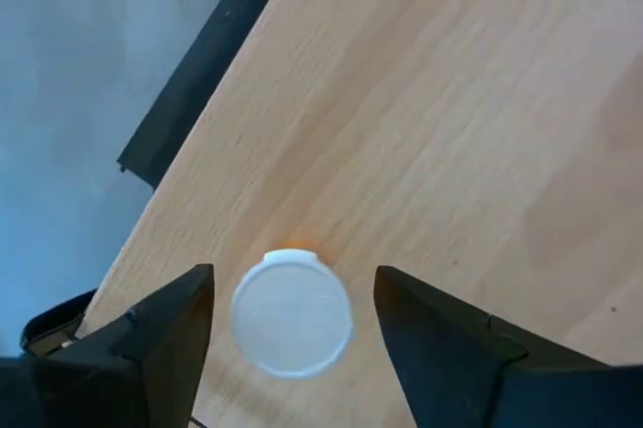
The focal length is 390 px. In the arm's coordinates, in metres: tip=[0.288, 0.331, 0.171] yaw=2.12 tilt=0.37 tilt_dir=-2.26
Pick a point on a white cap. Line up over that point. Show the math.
White cap: pixel (292, 312)
Where the gripper would land: (302, 284)
Offset right in the image ≈ -0.001 m
Offset up in the image ≈ -0.001 m
Image right, in the arm's axes = (cos(yaw), sin(yaw)) = (cos(2.12), sin(2.12)) = (-0.522, 0.853)
Image up, in the arm's axes = (-sin(yaw), cos(yaw)) = (-0.853, -0.522)
Move = offset right × image right + offset up × image up = -0.001 × (-0.522, 0.853) + (-0.001) × (-0.853, -0.522) = (0.001, 0.000) m
Target = tip + move = (0.288, 0.331) + (0.001, 0.000) = (0.289, 0.331) m
Length of the move = √(0.001² + 0.000²) = 0.001 m
Lined up already (within 0.02 m)? 0.001 < 0.02, so yes
